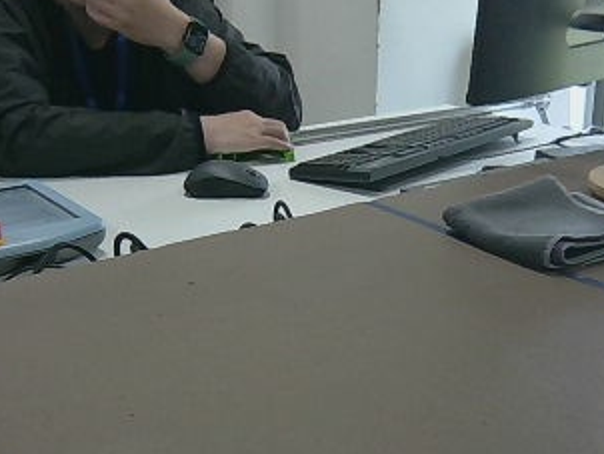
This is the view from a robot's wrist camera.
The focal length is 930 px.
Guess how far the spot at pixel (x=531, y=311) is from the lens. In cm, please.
About 56.5 cm
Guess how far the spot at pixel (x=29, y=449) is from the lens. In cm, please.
About 41.7 cm
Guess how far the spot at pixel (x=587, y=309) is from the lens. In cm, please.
About 56.8 cm
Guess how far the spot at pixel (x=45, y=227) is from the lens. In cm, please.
About 96.7 cm
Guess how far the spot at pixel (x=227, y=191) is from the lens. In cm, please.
About 117.7 cm
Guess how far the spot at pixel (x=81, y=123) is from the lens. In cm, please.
About 127.4 cm
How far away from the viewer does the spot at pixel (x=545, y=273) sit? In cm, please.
About 62.9 cm
